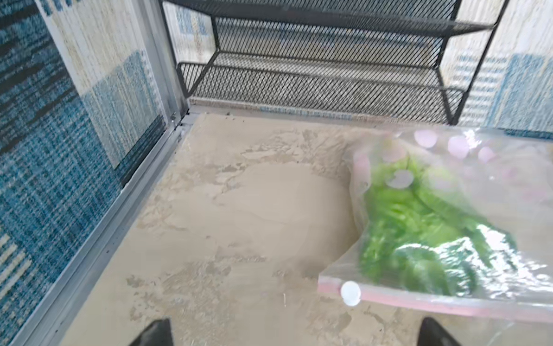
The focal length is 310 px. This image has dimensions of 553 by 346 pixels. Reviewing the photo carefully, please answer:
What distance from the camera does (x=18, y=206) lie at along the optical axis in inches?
12.51

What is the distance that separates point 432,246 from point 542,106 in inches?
14.27

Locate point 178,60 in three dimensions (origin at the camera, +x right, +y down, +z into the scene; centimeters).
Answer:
(-15.1, -16.5, 48.8)

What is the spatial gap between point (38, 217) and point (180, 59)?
282mm

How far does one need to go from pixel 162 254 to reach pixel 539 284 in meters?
0.322

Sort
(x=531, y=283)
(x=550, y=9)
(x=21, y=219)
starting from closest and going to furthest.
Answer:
(x=531, y=283)
(x=21, y=219)
(x=550, y=9)

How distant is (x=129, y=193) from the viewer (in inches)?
16.71

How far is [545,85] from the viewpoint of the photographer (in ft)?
1.344

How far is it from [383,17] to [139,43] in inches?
13.27

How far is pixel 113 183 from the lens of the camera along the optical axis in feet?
1.438

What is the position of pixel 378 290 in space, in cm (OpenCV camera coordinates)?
(7.9, 8.4, 24.2)

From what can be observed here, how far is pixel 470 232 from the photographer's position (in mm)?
232

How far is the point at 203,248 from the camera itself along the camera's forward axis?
0.331 metres

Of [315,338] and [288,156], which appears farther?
[288,156]

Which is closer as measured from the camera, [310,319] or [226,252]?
[310,319]

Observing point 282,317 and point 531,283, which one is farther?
point 282,317

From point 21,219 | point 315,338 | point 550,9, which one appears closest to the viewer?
point 315,338

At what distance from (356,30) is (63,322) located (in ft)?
1.472

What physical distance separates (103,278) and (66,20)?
0.253 m

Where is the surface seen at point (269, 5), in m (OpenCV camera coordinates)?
(-0.009, -0.222, 0.429)

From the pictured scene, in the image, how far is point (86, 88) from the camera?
374mm

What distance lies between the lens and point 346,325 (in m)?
0.271

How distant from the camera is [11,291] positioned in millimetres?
326
